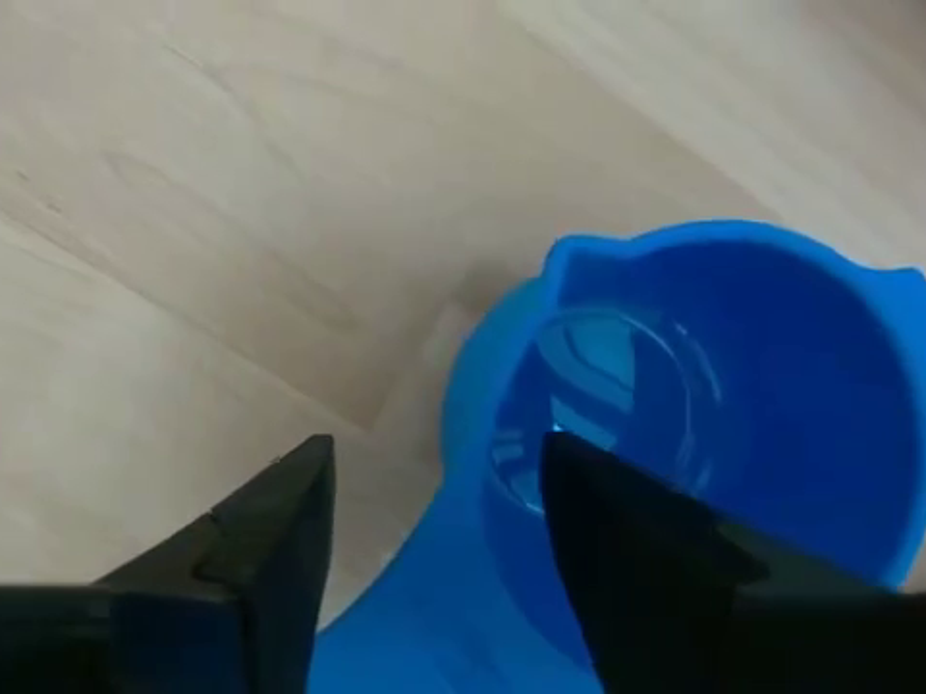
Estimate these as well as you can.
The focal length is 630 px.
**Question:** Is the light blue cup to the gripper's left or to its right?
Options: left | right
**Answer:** right

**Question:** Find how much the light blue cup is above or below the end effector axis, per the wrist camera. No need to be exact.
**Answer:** up by 14 millimetres

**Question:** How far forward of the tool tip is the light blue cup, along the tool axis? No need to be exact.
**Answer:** 20 millimetres

